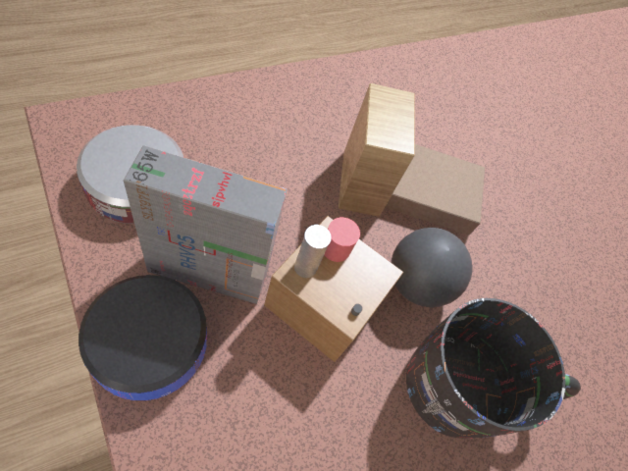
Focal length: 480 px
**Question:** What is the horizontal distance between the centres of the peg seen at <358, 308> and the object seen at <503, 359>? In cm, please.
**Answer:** 10

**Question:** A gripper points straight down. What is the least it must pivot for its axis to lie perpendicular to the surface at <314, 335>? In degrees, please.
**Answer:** 90

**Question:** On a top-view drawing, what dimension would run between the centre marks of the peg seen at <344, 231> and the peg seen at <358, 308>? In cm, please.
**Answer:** 5

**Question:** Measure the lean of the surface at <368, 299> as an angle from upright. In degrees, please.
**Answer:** 90

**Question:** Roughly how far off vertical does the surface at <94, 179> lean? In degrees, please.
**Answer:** 90

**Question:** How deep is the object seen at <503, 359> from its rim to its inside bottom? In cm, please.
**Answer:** 7

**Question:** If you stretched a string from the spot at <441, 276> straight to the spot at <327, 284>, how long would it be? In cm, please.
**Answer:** 9

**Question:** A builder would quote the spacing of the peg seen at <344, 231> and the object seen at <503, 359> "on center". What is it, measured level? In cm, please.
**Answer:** 14

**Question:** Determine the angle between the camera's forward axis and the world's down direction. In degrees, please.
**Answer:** 31

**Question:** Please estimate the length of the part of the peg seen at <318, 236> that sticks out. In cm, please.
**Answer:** 5

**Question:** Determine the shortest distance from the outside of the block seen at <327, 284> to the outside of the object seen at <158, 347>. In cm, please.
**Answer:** 5

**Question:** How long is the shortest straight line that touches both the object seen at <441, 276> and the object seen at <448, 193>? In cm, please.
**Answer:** 4

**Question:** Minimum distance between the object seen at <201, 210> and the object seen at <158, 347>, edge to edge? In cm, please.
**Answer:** 1

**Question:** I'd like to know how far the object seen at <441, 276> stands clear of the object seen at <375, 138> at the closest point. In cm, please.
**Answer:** 4

